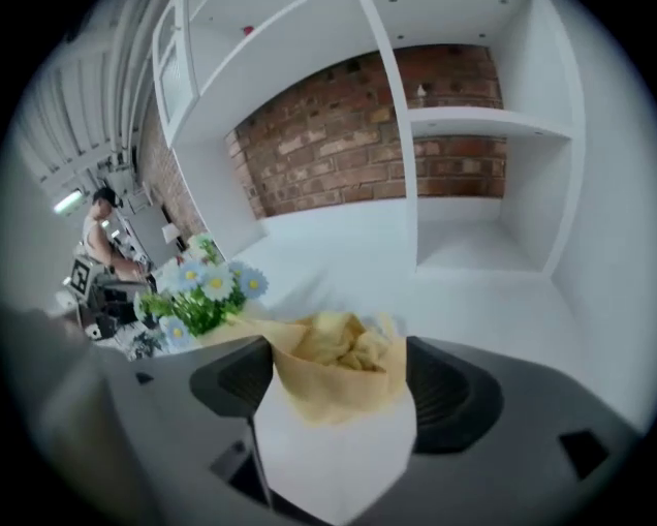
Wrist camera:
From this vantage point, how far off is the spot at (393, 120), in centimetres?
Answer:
Its depth is about 34 centimetres.
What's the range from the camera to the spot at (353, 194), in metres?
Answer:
Estimated at 0.54 metres.
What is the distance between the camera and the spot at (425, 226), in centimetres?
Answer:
About 38 centimetres.
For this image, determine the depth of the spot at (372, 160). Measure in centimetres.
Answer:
Close to 44 centimetres.
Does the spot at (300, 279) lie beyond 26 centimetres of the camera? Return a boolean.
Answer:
True
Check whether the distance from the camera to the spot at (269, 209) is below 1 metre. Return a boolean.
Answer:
True
